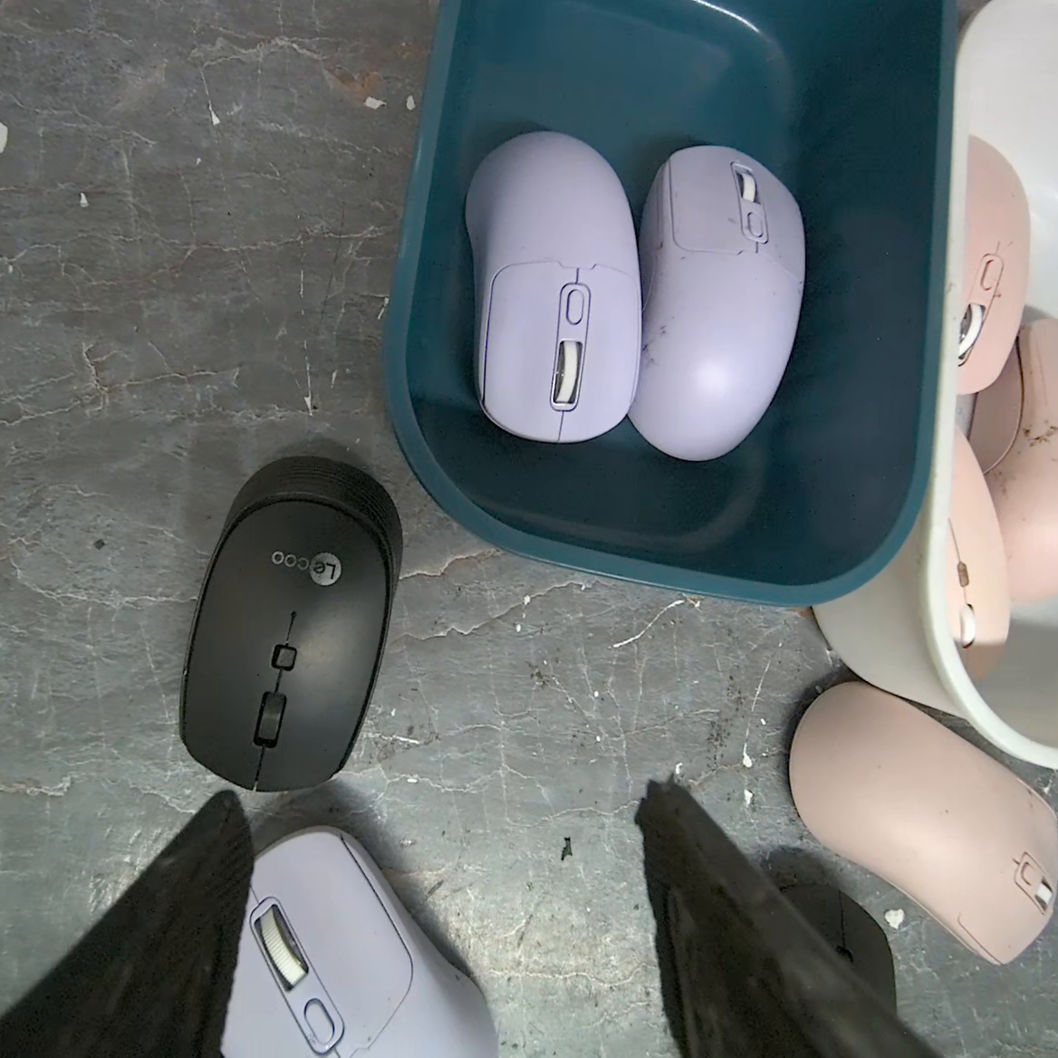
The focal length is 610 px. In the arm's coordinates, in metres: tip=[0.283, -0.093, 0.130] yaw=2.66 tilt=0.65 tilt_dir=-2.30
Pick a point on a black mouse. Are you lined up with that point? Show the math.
Black mouse: pixel (290, 625)
Spot straight below the gripper: (384, 703)
Error right in the image ≈ -0.031 m
Error up in the image ≈ 0.027 m
Image right, in the arm's axes = (cos(yaw), sin(yaw)) = (cos(2.66), sin(2.66)) = (-0.886, 0.463)
Image up, in the arm's axes = (-sin(yaw), cos(yaw)) = (-0.463, -0.886)
Move = error right * image right + error up * image up = -0.031 * (-0.886, 0.463) + 0.027 * (-0.463, -0.886) = (0.015, -0.038) m
Goal = tip + move = (0.283, -0.093) + (0.015, -0.038) = (0.298, -0.131) m
Distance to move = sqrt(0.015^2 + (-0.038)^2) = 0.041 m
Lined up (within 0.02 m)? 0.041 >= 0.02, so no
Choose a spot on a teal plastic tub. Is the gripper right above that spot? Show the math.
Teal plastic tub: pixel (791, 67)
Spot straight below the gripper: (384, 703)
Error right in the image ≈ 0.165 m
Error up in the image ≈ 0.239 m
Image right, in the arm's axes = (cos(yaw), sin(yaw)) = (cos(2.66), sin(2.66)) = (-0.886, 0.463)
Image up, in the arm's axes = (-sin(yaw), cos(yaw)) = (-0.463, -0.886)
Move = error right * image right + error up * image up = 0.165 * (-0.886, 0.463) + 0.239 * (-0.463, -0.886) = (-0.257, -0.135) m
Goal = tip + move = (0.283, -0.093) + (-0.257, -0.135) = (0.026, -0.228) m
Distance to move = sqrt((-0.257)^2 + (-0.135)^2) = 0.290 m
Lined up (within 0.02 m)? 0.290 >= 0.02, so no
